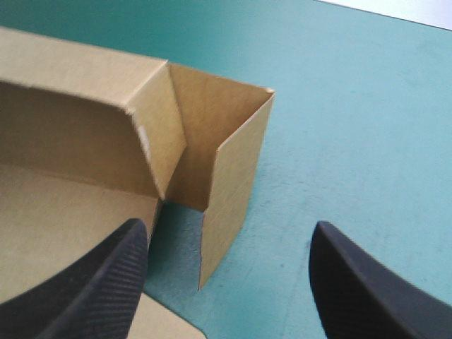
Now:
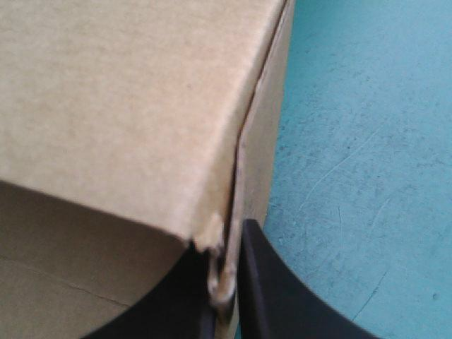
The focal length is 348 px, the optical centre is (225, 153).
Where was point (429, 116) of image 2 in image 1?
[277, 153]
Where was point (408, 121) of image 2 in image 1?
[264, 158]
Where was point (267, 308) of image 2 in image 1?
on the gripper
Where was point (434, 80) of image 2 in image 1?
[278, 126]
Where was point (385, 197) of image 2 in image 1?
[254, 211]
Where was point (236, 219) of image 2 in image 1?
moved
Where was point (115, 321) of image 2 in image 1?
on the gripper
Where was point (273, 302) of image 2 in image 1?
on the gripper
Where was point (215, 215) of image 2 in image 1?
moved
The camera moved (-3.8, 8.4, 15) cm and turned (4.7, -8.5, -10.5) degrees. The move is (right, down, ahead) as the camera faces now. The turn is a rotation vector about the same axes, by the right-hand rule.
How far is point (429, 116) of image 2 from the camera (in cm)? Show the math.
Same point in image 1: (277, 153)
Lens distortion: small
Corrected for the turn = (277, 153) rotated by (-4.7, 8.5, 10.5) degrees = (328, 197)
Parallax in x = 328 - 429 = -101 px
Pixels from centre = 328 - 225 = 103 px
Depth = (focal length * move right - pixels from centre * move ahead) / parallax = (348 * (-3.8) - 103 * 15) / (-101) = (-1322.4 - 1545) / (-101) = -2867.4 / (-101) = 28.4 cm
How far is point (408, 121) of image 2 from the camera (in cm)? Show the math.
Same point in image 1: (264, 158)
Lens distortion: small
Corrected for the turn = (264, 158) rotated by (-4.7, 8.5, 10.5) degrees = (313, 199)
Parallax in x = 313 - 408 = -95 px
Pixels from centre = 313 - 225 = 88 px
Depth = (focal length * move right - pixels from centre * move ahead) / parallax = (348 * (-3.8) - 88 * 15) / (-95) = (-1322.4 - 1320) / (-95) = -2642.4 / (-95) = 27.8 cm
